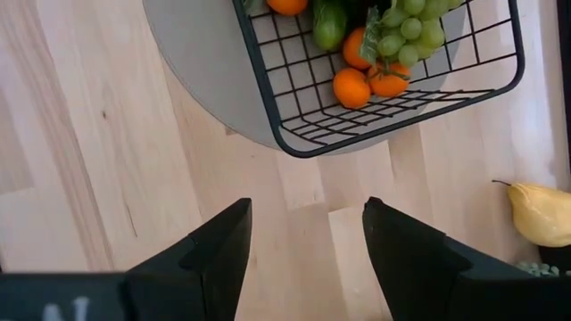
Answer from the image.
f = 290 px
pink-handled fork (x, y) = not in view
dist the cucumber at <328, 21> to the surface at <310, 31> = 4.0 cm
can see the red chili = no
the surface at <189, 161>–the surface at <427, 214> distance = 30.5 cm
depth of the surface at <279, 300> = 34.6 cm
